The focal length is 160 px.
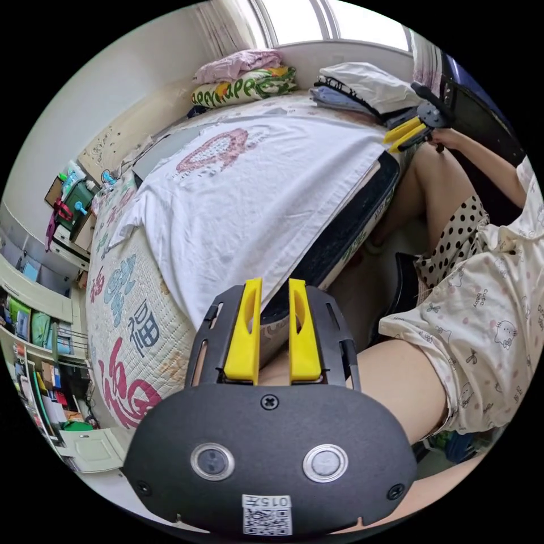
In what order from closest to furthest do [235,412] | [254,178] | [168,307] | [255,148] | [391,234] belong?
[235,412]
[168,307]
[254,178]
[255,148]
[391,234]

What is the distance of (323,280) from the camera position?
29.0 cm

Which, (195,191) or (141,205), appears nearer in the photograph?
(195,191)

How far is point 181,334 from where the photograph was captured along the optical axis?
268mm

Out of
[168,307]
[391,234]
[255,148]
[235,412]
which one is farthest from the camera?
[391,234]

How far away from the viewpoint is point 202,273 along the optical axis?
281 millimetres

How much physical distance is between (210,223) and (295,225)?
18.2cm

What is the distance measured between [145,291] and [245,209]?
31.6cm

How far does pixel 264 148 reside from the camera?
0.40 metres

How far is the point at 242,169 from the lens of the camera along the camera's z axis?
1.225 ft

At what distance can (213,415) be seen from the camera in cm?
4.1

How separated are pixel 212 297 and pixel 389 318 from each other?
416 mm

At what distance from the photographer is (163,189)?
463mm

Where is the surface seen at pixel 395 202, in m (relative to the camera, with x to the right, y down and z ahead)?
(0.561, -0.341, 0.553)

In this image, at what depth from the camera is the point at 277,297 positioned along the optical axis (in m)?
0.27

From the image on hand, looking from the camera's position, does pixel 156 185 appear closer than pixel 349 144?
No

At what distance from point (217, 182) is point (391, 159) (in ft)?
1.82

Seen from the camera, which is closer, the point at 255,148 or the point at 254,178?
the point at 254,178

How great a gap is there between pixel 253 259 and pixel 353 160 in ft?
1.28

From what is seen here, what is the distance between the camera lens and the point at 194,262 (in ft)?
0.96

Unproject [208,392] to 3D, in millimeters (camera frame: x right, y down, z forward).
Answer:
(-24, 43, 48)

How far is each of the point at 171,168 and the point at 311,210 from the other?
0.69 meters

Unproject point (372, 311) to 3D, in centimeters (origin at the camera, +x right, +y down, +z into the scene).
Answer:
(58.5, 20.5, 82.6)
